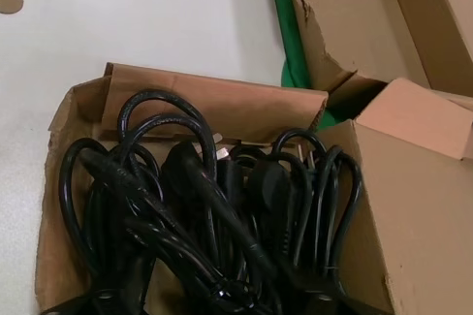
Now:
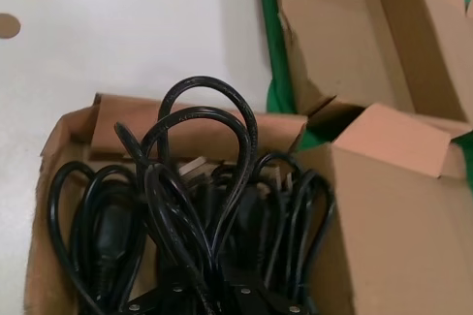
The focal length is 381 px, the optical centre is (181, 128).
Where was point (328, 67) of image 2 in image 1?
[342, 47]
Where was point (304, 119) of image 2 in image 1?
[325, 95]
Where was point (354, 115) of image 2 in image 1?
[376, 91]
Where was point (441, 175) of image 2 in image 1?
[464, 157]
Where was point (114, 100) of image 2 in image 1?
[127, 70]
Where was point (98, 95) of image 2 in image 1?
[109, 65]
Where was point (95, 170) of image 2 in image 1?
[107, 148]
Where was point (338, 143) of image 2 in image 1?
[361, 121]
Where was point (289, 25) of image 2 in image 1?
[304, 1]
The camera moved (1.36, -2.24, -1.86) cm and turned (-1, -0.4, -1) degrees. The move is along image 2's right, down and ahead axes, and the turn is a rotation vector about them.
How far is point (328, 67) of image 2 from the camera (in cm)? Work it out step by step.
In image 1: (342, 47)
Lens distortion: small
Corrected for the turn = (342, 47) rotated by (1, 0.4, 1) degrees = (347, 43)
Disparity in y = 43 - 67 = -24 px
Pixels from centre = 43 - 128 = -85 px
Depth = (focal length * move down - pixels from centre * move ahead) / disparity = (381 * (-2.24) - (-85) * (-1.86)) / (-24) = (-853.44 - 158.1) / (-24) = -1011.54 / (-24) = 42.1 cm
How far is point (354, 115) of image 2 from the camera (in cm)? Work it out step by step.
In image 1: (376, 91)
Lens distortion: small
Corrected for the turn = (376, 91) rotated by (1, 0.4, 1) degrees = (380, 88)
Disparity in y = 88 - 115 = -27 px
Pixels from centre = 88 - 128 = -40 px
Depth = (focal length * move down - pixels from centre * move ahead) / disparity = (381 * (-2.24) - (-40) * (-1.86)) / (-27) = (-853.44 - 74.4) / (-27) = -927.84 / (-27) = 34.4 cm
